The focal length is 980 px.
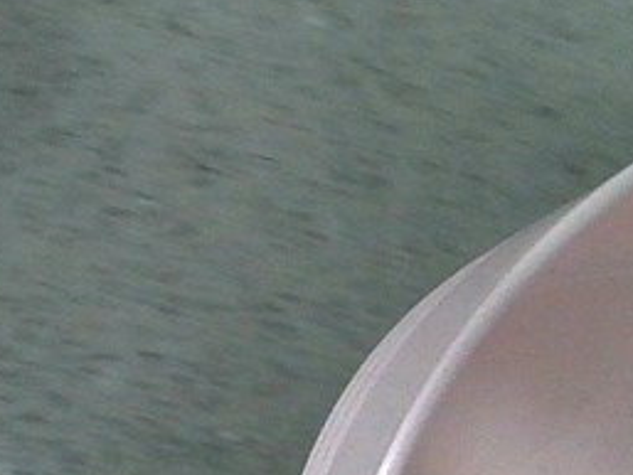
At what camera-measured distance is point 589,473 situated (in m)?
0.146

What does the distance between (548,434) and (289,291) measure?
0.065m

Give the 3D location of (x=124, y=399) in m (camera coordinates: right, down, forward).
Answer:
(-0.038, 0.032, 0.188)

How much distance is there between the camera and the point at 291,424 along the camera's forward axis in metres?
0.186

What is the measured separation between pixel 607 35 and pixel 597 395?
0.087m

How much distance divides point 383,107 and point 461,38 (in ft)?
0.068

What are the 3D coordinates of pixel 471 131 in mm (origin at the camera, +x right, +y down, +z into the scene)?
(29, -20, 200)

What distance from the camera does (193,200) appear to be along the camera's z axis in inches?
7.75

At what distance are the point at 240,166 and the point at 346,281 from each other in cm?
3.1

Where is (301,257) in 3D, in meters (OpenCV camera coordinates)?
(-0.003, 0.004, 0.194)

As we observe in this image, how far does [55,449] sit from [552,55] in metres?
0.124

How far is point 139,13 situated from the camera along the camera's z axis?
20.6 centimetres

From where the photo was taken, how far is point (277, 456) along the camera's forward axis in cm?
18.5

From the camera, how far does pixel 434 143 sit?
0.199 m

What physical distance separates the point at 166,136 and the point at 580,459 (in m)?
0.102

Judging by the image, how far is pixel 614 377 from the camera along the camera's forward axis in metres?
0.144

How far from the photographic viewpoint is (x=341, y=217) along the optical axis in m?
0.196

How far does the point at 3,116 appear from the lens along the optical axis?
0.202 meters
